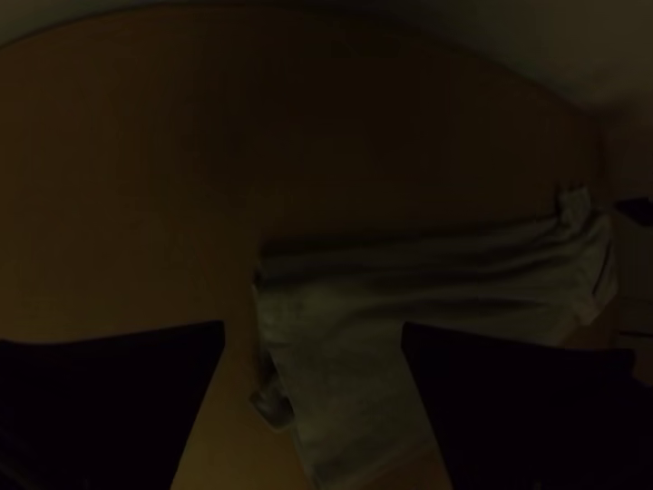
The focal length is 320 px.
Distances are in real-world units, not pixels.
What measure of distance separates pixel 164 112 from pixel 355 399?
0.803 feet

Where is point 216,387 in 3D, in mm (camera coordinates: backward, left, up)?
(-183, 72, -94)

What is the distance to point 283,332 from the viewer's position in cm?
19.9

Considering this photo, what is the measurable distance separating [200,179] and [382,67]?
0.622ft

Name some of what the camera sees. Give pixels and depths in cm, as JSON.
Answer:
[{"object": "shirt", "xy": [351, 364], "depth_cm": 21.1}]

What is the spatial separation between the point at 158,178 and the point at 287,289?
111 mm

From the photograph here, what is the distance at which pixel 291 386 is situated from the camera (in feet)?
0.641

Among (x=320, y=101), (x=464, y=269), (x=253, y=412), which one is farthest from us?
(x=464, y=269)

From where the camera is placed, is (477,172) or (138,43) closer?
(138,43)

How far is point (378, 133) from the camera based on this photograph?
24.3 centimetres

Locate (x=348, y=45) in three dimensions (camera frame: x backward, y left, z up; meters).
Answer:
(-0.239, -0.022, 0.178)

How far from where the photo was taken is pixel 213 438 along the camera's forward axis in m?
0.179

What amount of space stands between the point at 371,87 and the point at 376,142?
52 mm

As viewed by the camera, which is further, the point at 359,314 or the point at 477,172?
the point at 477,172

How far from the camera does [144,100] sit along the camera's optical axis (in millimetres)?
171

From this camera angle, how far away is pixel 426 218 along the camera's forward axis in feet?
0.843

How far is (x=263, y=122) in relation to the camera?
20.5 centimetres

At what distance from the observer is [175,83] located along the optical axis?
0.590 feet
